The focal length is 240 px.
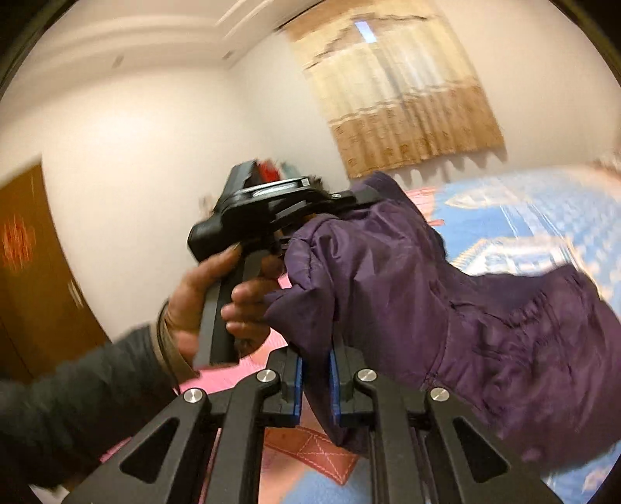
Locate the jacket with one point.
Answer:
[446,310]

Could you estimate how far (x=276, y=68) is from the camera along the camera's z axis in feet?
6.203

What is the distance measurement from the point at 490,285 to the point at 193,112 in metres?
2.603

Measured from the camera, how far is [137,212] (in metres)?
1.415

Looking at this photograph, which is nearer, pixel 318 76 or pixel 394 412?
pixel 394 412

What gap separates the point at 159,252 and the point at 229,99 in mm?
1899

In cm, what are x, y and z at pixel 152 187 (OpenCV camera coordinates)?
(-126.8, -65.0, 151.1)

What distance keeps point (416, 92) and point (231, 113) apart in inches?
74.76

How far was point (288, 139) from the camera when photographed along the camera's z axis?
227.9 centimetres

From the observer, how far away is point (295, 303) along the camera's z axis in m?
0.099

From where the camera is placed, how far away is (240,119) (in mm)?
2220

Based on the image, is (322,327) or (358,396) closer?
(358,396)

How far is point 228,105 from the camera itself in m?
2.089

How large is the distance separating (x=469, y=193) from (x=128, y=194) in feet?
6.969

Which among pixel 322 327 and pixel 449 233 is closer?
pixel 322 327

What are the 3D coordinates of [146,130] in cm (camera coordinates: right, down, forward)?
(-142.8, -119.8, 142.6)

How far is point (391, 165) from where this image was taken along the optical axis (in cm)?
184.8

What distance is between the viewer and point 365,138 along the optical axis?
6.045 ft
